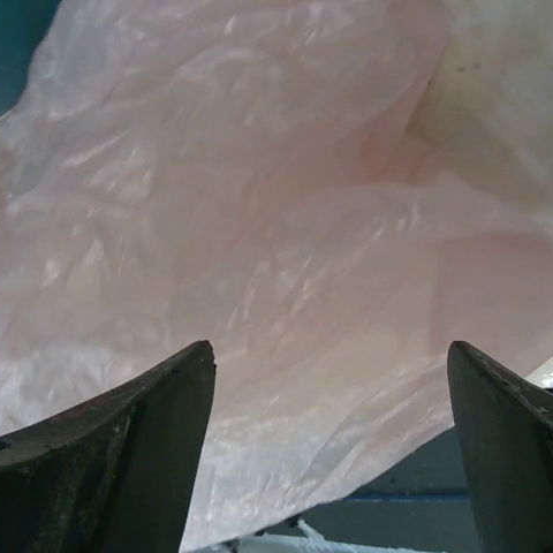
Operator: Left of the end effector or right of it, where's the crinkled bag near column 212, row 201?
[1] left [2] right
Robot: 1
Operator: How far is the crinkled bag near column 212, row 201 from me, looking through this camera?
[1] 24.9 centimeters [2] 14.8 centimeters
Robot: 1
